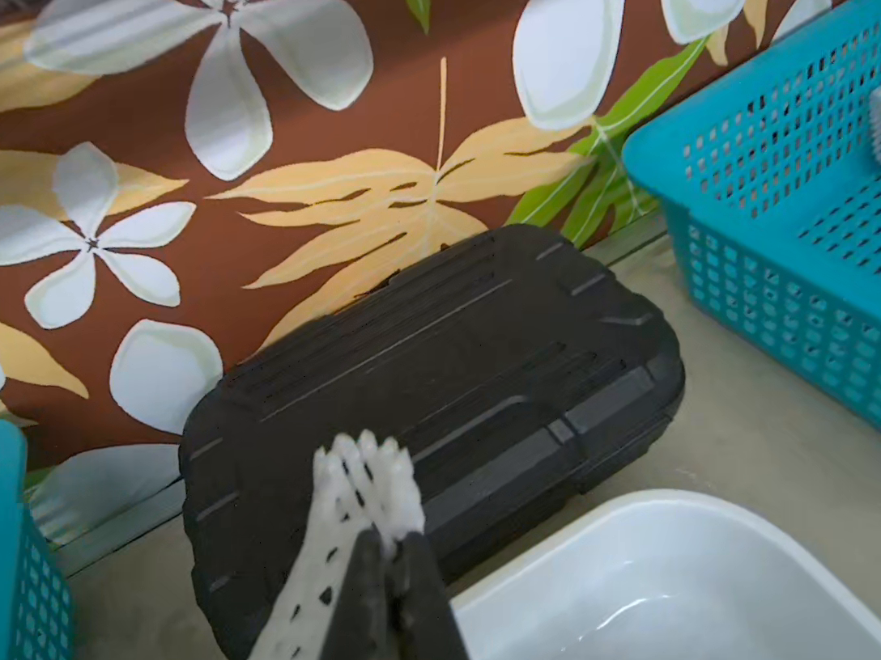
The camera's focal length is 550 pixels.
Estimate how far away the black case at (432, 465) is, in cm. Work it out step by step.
Physical span ≈ 14.0 cm
Edge pixels: (345, 308), (484, 557)
Apparent span = √((484 − 345)² + (557 − 308)²) = 285 px
Depth = focal length × physical span ÷ apparent span = 550 × 14.0 ÷ 285 = 27.0 cm
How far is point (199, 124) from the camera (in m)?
0.264
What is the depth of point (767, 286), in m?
0.264
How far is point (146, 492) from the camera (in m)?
0.363
